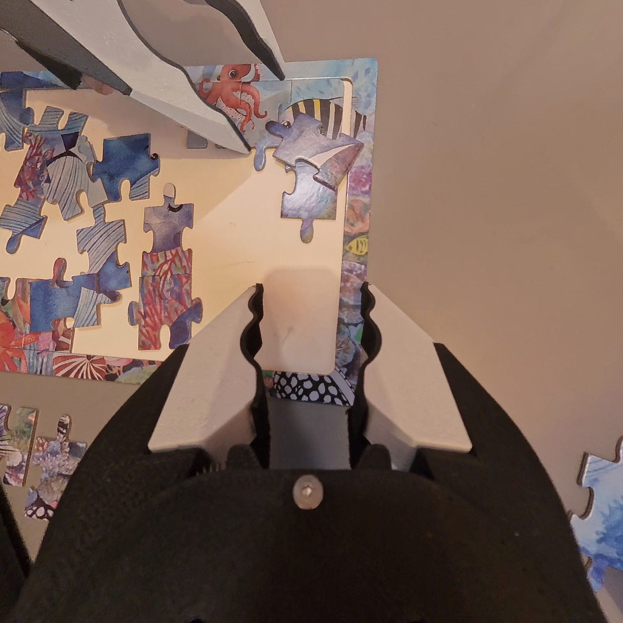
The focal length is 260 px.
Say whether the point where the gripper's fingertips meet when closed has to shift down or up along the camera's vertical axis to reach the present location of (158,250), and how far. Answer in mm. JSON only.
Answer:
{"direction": "up", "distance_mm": 25}

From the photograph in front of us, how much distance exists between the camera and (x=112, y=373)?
0.542ft

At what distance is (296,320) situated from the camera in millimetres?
157

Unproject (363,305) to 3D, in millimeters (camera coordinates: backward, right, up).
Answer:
(-130, 26, 3)

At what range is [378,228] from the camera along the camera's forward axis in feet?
0.516

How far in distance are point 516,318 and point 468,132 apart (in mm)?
114

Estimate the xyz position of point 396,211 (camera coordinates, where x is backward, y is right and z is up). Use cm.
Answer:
(-15.7, 5.1, 6.0)

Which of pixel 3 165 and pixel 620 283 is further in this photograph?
pixel 3 165

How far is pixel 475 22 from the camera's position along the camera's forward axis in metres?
0.163

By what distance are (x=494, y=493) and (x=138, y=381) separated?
0.182 metres

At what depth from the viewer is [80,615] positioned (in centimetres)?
3.6

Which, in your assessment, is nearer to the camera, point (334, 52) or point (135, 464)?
point (135, 464)

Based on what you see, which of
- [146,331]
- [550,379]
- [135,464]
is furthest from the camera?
[146,331]

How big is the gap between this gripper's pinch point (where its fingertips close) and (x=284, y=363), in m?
0.049

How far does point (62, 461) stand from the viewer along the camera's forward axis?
0.532 ft

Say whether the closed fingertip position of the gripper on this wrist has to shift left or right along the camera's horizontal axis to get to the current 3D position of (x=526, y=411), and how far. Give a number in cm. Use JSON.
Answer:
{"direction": "right", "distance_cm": 11.3}

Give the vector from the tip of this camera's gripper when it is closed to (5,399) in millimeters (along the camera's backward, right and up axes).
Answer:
(-19, -201, -73)

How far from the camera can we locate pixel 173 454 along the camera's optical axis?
5.9 cm

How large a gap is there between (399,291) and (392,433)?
0.101m

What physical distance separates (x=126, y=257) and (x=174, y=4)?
0.614 ft

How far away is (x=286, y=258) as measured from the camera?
6.36 inches

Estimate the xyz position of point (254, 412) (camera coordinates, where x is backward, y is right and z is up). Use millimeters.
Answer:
(-71, -15, -27)

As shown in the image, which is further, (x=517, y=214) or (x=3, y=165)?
(x=3, y=165)

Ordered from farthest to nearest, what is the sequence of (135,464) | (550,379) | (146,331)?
(146,331) > (550,379) > (135,464)

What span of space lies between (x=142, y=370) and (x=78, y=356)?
0.046 m

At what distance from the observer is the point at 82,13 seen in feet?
0.328

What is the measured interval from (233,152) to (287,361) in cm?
14.0
